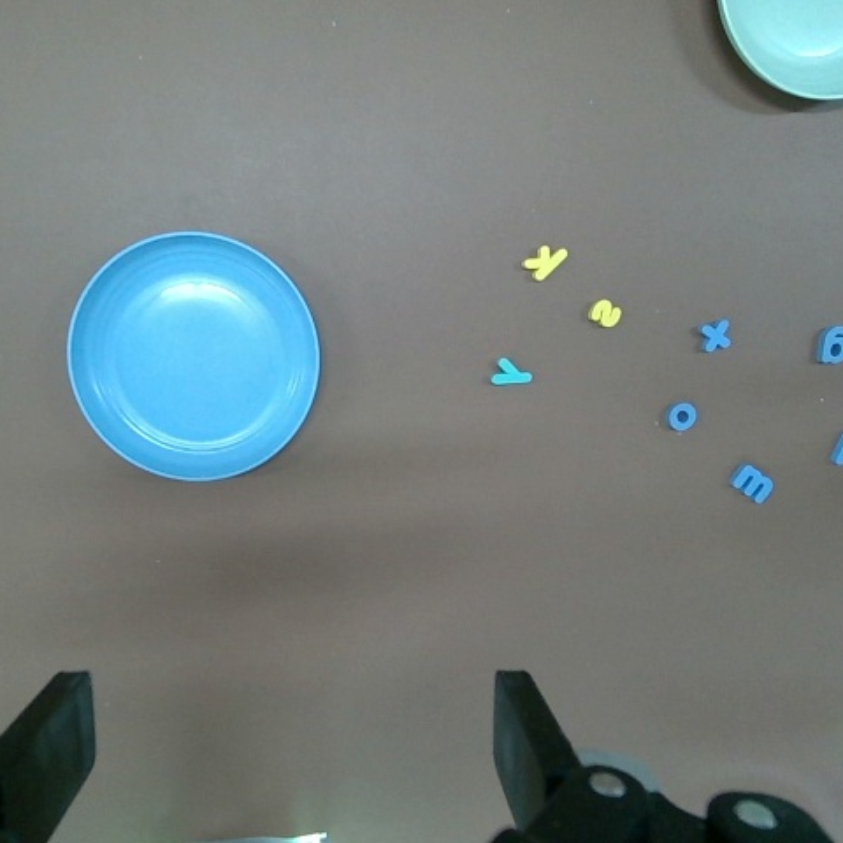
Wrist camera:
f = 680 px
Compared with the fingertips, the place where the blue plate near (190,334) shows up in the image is higher.
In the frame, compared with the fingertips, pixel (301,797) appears lower.
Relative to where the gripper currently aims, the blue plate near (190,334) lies 111 mm left and 104 mm up.
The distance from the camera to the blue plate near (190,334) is 551 mm.
